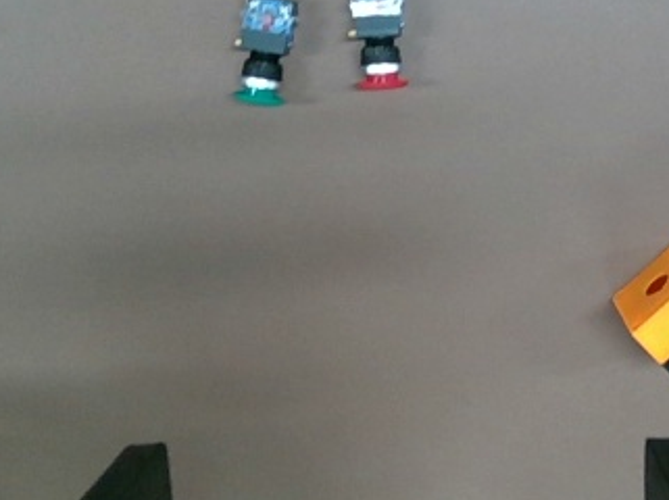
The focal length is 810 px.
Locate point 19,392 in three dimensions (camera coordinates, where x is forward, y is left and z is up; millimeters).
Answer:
(721, 253, -114)

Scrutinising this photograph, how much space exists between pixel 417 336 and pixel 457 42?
237 mm

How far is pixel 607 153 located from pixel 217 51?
30.6 cm

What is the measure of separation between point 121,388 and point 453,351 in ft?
0.896

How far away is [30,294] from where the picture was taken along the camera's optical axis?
693 millimetres

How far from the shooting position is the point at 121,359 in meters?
0.700

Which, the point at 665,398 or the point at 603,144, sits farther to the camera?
the point at 665,398

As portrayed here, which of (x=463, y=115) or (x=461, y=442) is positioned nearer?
(x=463, y=115)

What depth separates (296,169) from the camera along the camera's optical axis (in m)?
0.632

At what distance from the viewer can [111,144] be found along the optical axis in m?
0.646

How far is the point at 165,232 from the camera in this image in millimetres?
662

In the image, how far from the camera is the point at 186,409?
707mm

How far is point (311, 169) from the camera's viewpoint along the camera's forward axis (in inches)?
24.83

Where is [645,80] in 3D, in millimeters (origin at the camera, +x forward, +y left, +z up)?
(574, -234, 127)

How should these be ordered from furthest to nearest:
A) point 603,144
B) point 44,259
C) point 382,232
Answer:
1. point 44,259
2. point 382,232
3. point 603,144

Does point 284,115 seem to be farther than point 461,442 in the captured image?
No

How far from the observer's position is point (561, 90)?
585 millimetres

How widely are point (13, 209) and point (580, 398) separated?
1.565 feet

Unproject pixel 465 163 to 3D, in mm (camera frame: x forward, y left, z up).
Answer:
(612, -101, 66)

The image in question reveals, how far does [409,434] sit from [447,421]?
0.033 metres

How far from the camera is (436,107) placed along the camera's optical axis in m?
0.602

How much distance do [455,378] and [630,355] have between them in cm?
14.4

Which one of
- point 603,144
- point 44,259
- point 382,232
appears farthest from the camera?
point 44,259
